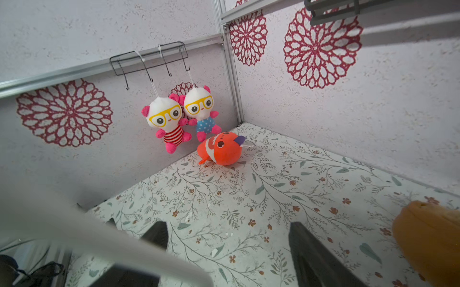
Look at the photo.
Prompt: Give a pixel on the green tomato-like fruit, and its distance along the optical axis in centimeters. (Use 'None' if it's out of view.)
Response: None

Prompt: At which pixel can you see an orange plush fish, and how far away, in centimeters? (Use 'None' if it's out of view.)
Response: (221, 149), 49.0 cm

